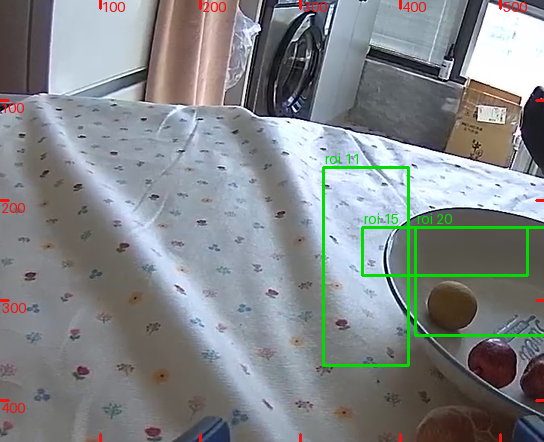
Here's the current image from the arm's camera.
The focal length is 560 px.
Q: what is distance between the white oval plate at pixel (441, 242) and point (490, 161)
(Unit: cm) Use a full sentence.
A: Measured point to point, the white oval plate at pixel (441, 242) and point (490, 161) are 229.9 cm apart.
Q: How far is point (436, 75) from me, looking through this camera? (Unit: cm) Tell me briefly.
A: Along the camera's viewing axis, point (436, 75) is 280.3 cm out.
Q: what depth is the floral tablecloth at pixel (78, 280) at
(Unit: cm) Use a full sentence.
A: The range from the camera to the floral tablecloth at pixel (78, 280) is 29.5 cm.
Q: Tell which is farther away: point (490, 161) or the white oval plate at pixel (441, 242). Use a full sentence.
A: Of the two, point (490, 161) and the white oval plate at pixel (441, 242), the farther is point (490, 161).
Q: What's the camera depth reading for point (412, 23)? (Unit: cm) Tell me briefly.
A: From the lens, point (412, 23) is about 280.5 cm away.
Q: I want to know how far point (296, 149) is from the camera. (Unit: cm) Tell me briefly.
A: The distance between the lens and point (296, 149) is 49.5 cm.
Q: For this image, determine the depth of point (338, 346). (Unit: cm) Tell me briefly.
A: Point (338, 346) lies at roughly 27.7 cm from the camera.
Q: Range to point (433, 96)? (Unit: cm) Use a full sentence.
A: Relative to the camera, point (433, 96) sits at a depth of 276.4 cm.
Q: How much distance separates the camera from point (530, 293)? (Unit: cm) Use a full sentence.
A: In this image, the depth of point (530, 293) is roughly 33.7 cm.
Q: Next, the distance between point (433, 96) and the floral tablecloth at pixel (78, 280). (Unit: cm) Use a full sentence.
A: The segment joining point (433, 96) and the floral tablecloth at pixel (78, 280) has a length of 272.1 cm.
